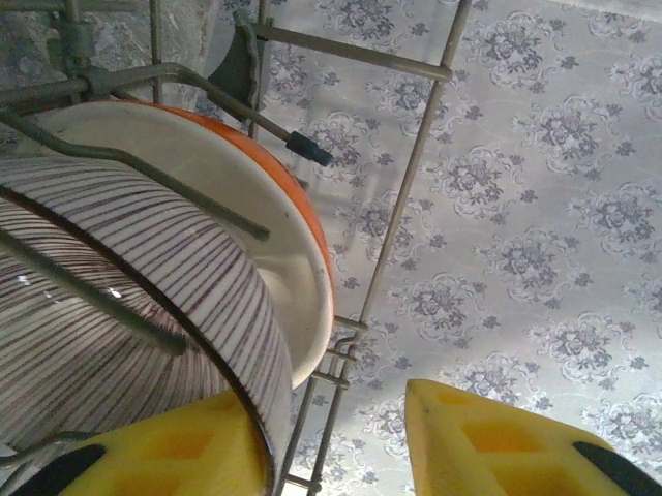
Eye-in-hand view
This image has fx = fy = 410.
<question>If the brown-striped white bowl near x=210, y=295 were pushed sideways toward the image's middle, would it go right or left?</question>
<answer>right</answer>
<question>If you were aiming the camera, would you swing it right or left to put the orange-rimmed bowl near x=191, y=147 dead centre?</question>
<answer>left</answer>
